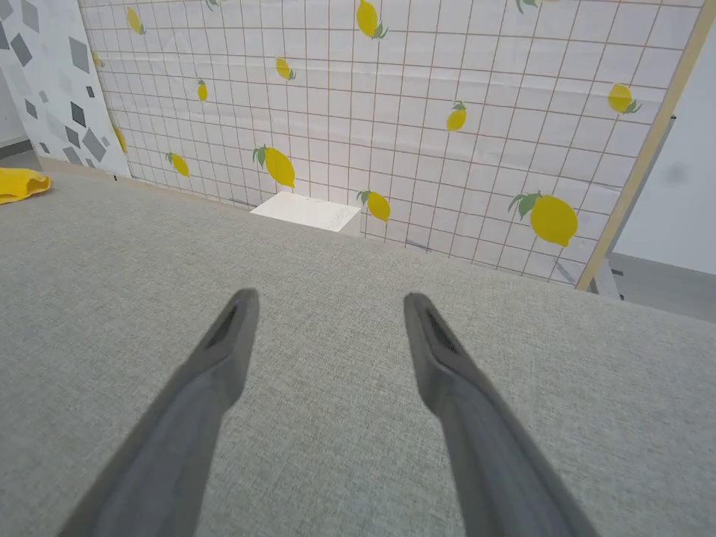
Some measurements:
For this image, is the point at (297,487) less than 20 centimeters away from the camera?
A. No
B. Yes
B
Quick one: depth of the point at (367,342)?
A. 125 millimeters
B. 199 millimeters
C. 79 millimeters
B
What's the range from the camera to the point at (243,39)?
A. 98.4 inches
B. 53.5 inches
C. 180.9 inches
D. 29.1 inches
D
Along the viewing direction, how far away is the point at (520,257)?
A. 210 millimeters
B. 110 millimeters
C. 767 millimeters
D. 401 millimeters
C
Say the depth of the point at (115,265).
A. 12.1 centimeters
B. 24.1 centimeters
B
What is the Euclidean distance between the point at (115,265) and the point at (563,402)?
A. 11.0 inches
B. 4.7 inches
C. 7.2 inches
A
